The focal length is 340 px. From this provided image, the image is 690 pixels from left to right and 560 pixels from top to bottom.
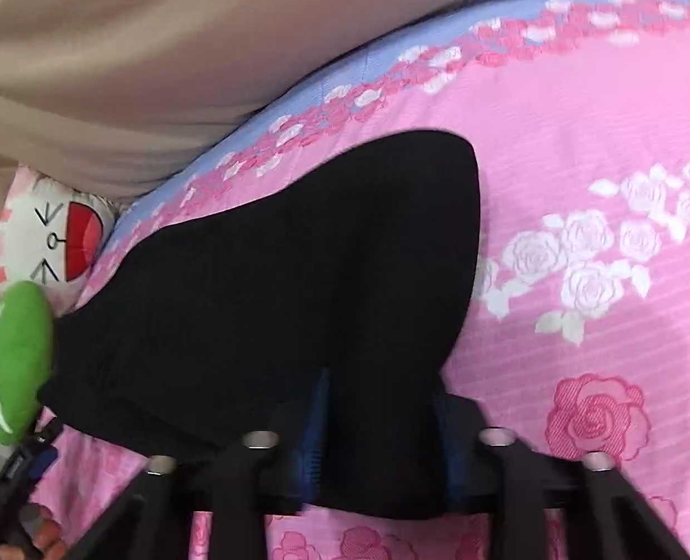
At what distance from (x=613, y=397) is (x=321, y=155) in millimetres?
290

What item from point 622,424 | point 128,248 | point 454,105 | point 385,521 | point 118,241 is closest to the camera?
point 622,424

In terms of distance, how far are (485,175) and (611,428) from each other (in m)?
0.15

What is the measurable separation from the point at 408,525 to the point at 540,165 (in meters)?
0.18

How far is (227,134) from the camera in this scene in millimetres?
550

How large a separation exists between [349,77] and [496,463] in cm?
46.0

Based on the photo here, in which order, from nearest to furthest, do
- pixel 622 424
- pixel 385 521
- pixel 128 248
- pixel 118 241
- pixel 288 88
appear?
1. pixel 622 424
2. pixel 385 521
3. pixel 288 88
4. pixel 128 248
5. pixel 118 241

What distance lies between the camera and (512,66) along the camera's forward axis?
0.23 metres

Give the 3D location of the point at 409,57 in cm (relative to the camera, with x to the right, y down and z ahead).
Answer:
(7.2, -27.1, 34.9)

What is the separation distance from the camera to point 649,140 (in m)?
0.12

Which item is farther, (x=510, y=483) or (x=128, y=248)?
(x=128, y=248)

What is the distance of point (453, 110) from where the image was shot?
23.4 centimetres

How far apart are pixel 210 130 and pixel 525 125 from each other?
525 millimetres

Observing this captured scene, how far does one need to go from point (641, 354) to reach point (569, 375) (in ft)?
0.10

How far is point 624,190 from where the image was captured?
0.12 m

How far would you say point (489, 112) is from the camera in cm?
20.9

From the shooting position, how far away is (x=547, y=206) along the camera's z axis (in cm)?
14.3

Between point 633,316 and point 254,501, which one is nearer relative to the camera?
point 254,501

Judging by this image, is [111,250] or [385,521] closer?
[385,521]

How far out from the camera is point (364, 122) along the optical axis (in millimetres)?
299

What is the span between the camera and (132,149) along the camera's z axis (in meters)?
0.54

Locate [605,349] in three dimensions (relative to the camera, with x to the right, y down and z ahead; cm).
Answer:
(9.4, 2.5, 9.6)

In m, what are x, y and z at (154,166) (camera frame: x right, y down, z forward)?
(-0.393, -0.232, 0.598)
